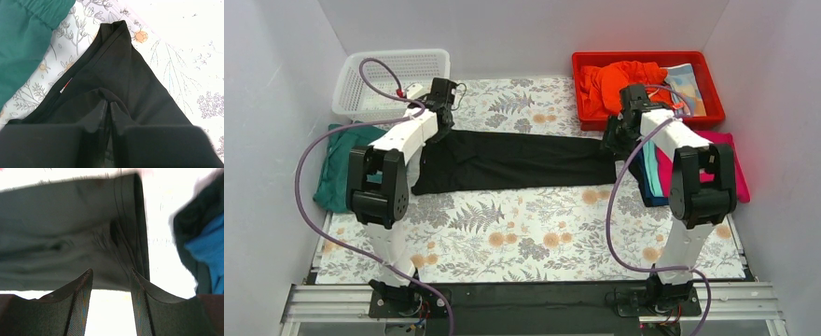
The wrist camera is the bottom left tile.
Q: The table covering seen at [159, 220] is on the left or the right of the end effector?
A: right
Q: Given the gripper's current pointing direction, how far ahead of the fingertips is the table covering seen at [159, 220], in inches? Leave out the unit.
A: 1.8
